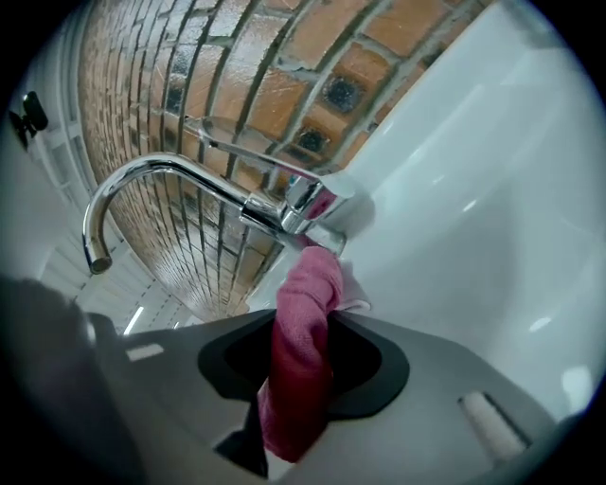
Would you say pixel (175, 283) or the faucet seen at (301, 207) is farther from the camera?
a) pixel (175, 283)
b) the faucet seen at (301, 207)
a) pixel (175, 283)
